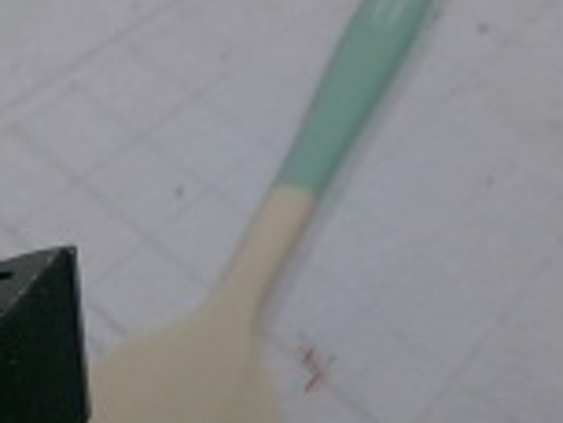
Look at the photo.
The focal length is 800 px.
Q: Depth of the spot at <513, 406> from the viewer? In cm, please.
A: 16.1
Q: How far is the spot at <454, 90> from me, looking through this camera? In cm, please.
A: 21.7
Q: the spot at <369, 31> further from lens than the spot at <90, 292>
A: Yes
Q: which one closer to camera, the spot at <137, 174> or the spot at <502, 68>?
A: spot at <137, 174>
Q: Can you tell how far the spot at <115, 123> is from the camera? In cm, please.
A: 20.1
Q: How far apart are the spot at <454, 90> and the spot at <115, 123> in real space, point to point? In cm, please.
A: 9.0
